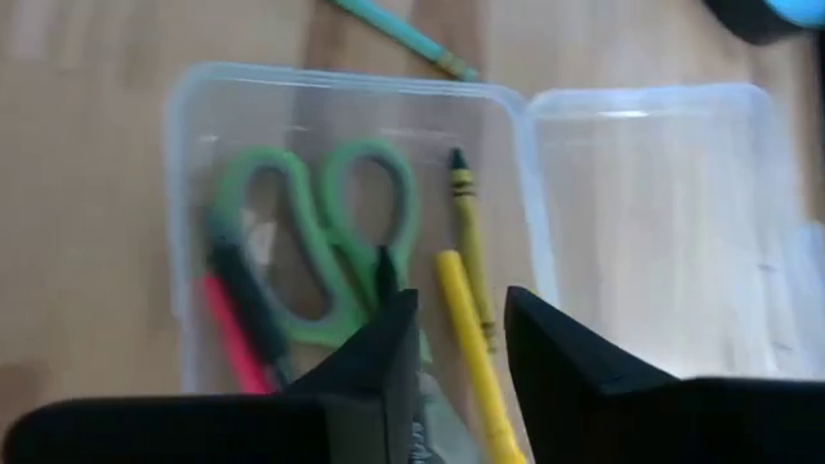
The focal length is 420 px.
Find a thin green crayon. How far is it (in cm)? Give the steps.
Location: (467, 239)
Endpoints: (456, 147), (483, 334)
Apparent size = sqrt((483 - 456)^2 + (334 - 147)^2) = 189 px
Physical size ≈ 8.1 cm
Distance from the camera = focal length * physical size / apparent size = 420 * 8.1 / 189 = 18.0 cm
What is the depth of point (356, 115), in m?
0.172
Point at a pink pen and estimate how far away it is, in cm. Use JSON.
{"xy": [233, 338], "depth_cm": 13.5}
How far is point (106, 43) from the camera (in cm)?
13.8
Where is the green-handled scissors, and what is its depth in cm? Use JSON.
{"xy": [329, 245], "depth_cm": 15.3}
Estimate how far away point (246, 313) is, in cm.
13.4
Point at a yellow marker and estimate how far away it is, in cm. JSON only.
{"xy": [476, 340], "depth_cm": 16.0}
